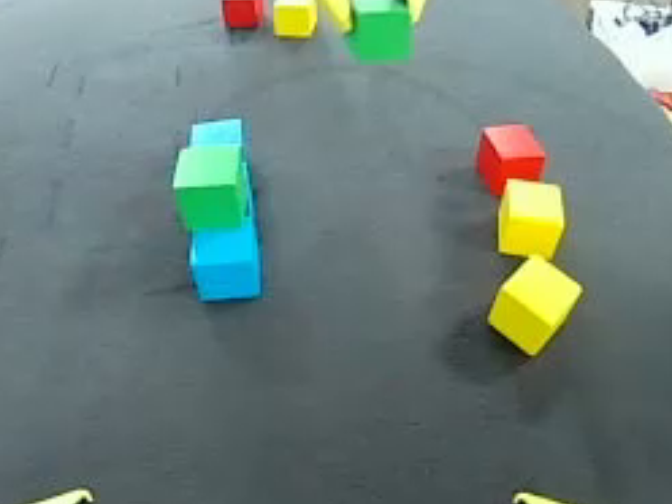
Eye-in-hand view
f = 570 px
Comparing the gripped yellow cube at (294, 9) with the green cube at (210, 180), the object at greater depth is the gripped yellow cube.
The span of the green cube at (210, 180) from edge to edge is 1.3 inches.
